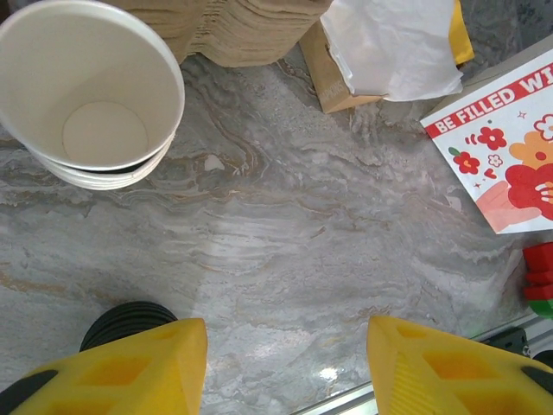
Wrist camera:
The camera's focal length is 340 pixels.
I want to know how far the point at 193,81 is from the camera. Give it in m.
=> 0.37 meters
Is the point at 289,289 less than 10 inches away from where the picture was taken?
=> No
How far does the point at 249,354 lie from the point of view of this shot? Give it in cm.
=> 37 centimeters
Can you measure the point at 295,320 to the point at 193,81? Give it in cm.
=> 29 centimeters
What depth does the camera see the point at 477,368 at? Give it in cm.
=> 7 centimeters
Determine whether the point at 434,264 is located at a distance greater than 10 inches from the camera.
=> Yes
